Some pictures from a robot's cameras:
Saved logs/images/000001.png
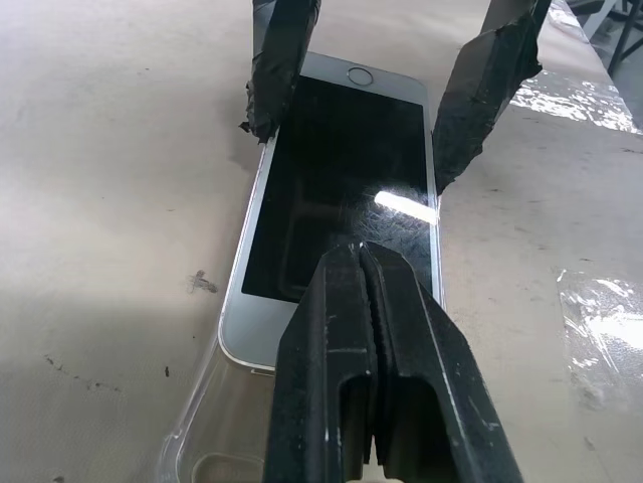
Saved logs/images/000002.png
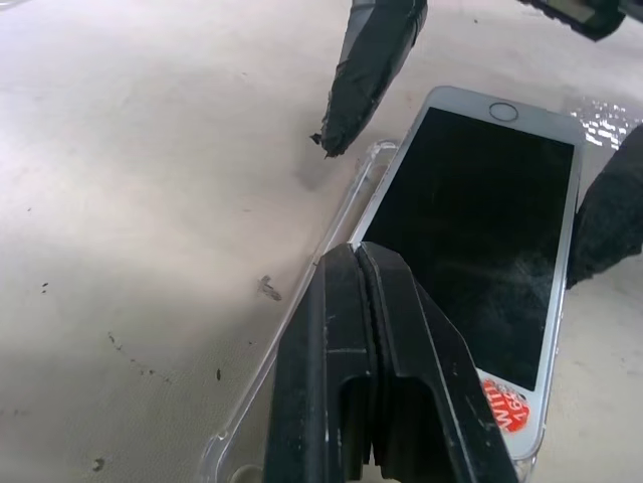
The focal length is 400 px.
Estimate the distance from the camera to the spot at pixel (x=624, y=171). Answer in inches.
3.8

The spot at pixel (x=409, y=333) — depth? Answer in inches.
2.5

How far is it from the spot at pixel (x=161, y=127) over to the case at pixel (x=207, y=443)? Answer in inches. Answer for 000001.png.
3.8

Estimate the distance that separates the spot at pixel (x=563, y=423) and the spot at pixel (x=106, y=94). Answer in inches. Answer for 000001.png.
6.6

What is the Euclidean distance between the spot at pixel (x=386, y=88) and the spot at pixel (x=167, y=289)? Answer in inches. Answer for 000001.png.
4.1

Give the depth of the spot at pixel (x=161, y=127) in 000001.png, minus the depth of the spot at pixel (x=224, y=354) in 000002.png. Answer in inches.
1.7

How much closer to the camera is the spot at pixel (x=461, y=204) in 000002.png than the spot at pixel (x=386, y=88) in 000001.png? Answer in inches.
1.5

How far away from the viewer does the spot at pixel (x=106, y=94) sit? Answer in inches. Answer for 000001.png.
5.3

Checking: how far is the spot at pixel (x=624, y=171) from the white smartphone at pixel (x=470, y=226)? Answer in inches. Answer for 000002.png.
1.6

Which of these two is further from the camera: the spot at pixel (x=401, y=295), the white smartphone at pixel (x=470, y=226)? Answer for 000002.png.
white smartphone at pixel (x=470, y=226)

